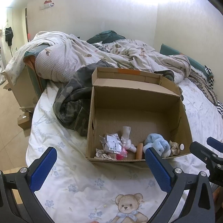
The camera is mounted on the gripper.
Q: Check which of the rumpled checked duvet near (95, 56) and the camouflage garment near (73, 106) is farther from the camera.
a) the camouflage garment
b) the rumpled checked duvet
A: b) the rumpled checked duvet
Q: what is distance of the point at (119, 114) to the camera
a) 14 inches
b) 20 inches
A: a) 14 inches
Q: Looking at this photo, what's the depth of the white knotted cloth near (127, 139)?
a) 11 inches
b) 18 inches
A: a) 11 inches
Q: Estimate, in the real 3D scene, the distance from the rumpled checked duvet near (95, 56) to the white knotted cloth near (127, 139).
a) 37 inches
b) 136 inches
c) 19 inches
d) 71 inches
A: c) 19 inches
